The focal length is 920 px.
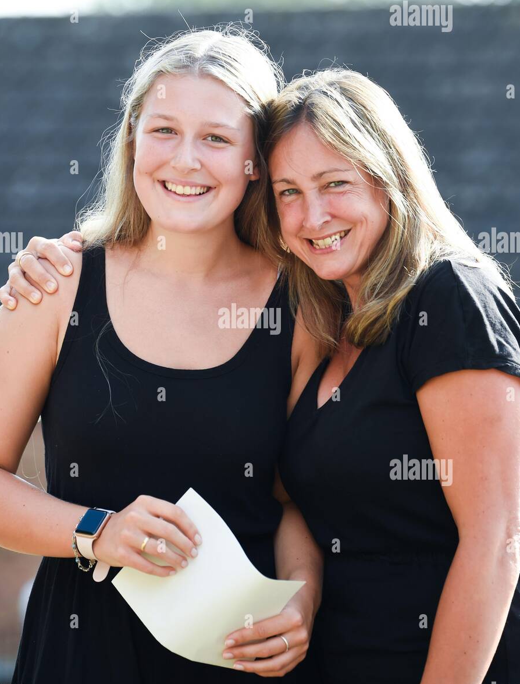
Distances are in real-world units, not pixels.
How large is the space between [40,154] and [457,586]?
749cm

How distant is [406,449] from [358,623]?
0.52 meters

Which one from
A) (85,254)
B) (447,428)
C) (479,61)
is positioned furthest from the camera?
(479,61)

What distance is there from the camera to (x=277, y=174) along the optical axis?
9.22 feet

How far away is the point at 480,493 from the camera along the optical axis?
2337mm

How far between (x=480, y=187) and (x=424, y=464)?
6348 millimetres

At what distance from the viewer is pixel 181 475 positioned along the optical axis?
2.63 meters

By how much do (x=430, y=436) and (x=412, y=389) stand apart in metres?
0.14

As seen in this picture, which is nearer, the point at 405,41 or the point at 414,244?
the point at 414,244

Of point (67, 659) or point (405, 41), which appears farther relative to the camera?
point (405, 41)

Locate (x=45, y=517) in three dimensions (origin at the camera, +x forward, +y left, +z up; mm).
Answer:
(2523, 587, -480)

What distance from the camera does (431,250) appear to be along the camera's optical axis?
2.63 metres

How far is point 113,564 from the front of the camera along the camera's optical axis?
7.99 feet

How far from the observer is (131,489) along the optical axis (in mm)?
2613

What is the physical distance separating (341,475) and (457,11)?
7517 millimetres

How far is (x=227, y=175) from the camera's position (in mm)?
2763

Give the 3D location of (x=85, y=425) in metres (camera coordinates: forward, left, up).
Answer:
(2.59, 0.49, -0.23)

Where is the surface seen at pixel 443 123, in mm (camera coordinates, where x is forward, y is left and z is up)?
(8591, -1701, 2021)

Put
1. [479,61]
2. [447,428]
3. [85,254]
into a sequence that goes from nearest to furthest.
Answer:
1. [447,428]
2. [85,254]
3. [479,61]

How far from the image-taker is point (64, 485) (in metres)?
2.67

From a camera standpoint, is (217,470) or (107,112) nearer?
(217,470)

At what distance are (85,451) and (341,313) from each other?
0.93m

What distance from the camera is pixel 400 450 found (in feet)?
8.16
